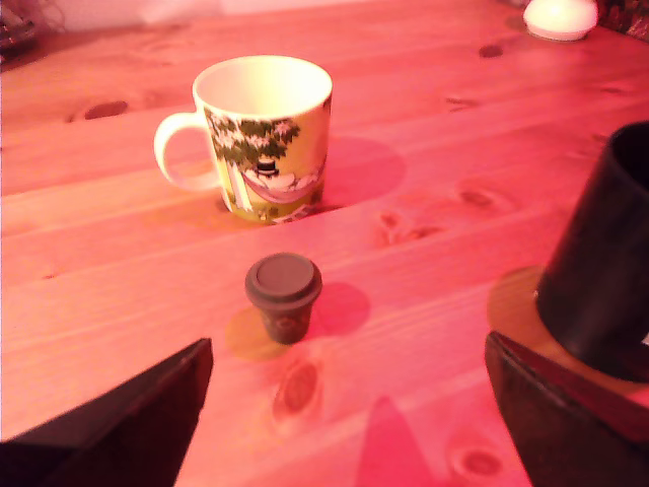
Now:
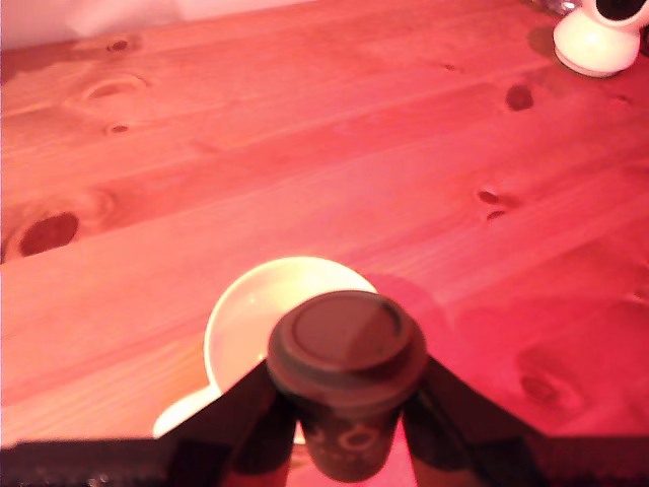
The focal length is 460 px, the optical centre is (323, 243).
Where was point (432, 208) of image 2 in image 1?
[404, 105]
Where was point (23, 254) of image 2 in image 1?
[87, 118]
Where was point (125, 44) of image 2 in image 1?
[179, 25]
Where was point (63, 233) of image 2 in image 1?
[116, 110]
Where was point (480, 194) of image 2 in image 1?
[446, 99]
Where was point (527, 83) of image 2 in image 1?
[499, 44]
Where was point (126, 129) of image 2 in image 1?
[171, 64]
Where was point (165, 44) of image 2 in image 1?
[209, 25]
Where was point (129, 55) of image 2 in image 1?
[180, 30]
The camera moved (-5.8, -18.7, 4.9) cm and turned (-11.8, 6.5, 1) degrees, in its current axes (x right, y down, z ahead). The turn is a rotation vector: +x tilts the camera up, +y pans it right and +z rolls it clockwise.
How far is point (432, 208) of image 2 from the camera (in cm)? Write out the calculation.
Match in image 1: (404, 105)
Lens distortion: small
Without the rotation = (404, 105) rotated by (11.8, -6.5, -1) degrees = (352, -5)
Parallax in y = -5 - 208 = -213 px
Pixels from centre = -5 - 243 = -248 px
Depth = (focal length * move down - pixels from centre * move ahead) / parallax = (460 * (-18.7) - (-248) * 4.9) / (-213) = (-8602 - (-1215.2)) / (-213) = -7386.8 / (-213) = 34.7 cm
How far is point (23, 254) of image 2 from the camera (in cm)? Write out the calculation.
Match in image 1: (87, 118)
Lens distortion: small
Without the rotation = (87, 118) rotated by (11.8, -6.5, -1) degrees = (-12, 0)
Parallax in y = 0 - 254 = -254 px
Pixels from centre = 0 - 243 = -243 px
Depth = (focal length * move down - pixels from centre * move ahead) / parallax = (460 * (-18.7) - (-243) * 4.9) / (-254) = (-8602 - (-1190.7)) / (-254) = -7411.3 / (-254) = 29.2 cm
